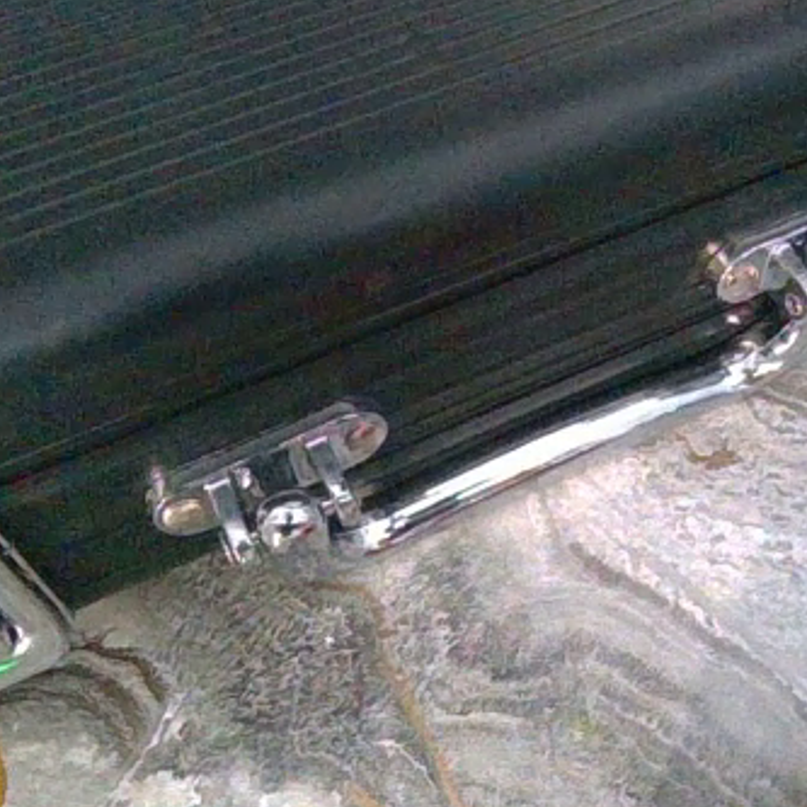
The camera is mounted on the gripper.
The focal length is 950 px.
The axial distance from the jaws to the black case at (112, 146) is 61mm.
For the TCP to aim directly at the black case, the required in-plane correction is 48mm left and 48mm up.
